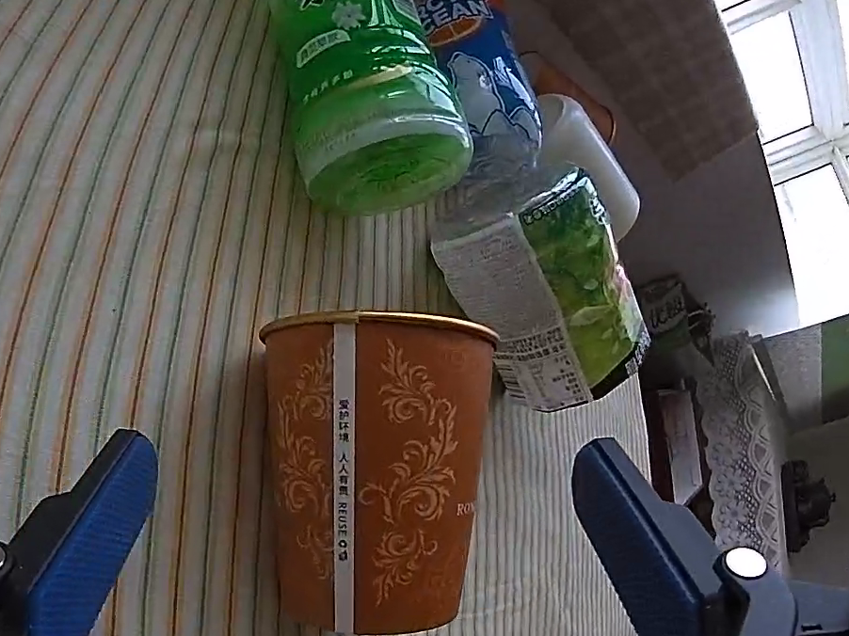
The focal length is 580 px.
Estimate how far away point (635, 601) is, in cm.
7.6
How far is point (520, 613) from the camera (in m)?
0.25
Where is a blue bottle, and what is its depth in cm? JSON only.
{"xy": [475, 57], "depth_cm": 27.4}
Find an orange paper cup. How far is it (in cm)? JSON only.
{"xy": [376, 481], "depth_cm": 13.4}
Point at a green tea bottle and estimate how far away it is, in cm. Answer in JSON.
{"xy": [362, 76], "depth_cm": 18.8}
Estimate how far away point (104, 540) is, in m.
0.08
